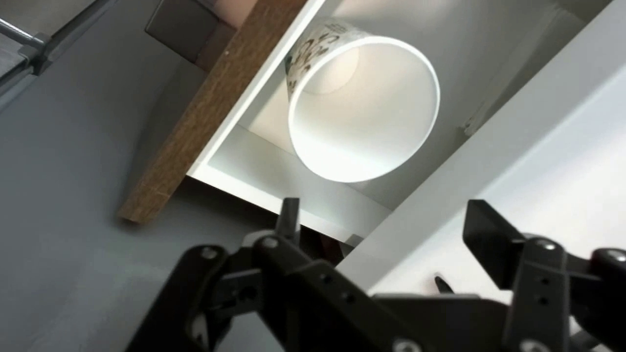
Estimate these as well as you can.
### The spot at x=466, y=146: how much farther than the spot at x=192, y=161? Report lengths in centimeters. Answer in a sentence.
With the spot at x=192, y=161 set to zero depth, the spot at x=466, y=146 sits at 3.3 centimetres.

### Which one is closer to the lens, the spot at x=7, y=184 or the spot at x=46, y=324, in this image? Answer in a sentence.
Comparing the spot at x=7, y=184 and the spot at x=46, y=324, the smaller distance from the camera belongs to the spot at x=46, y=324.

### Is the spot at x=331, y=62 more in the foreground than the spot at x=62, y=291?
no

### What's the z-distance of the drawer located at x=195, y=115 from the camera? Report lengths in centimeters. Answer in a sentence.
The photo places the drawer located at x=195, y=115 at a depth of 18.8 centimetres.

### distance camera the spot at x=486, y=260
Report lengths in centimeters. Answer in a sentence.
The camera depth at the spot at x=486, y=260 is 14.2 centimetres.

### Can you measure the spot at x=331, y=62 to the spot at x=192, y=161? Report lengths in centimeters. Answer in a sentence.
The distance of the spot at x=331, y=62 from the spot at x=192, y=161 is about 14.9 centimetres.

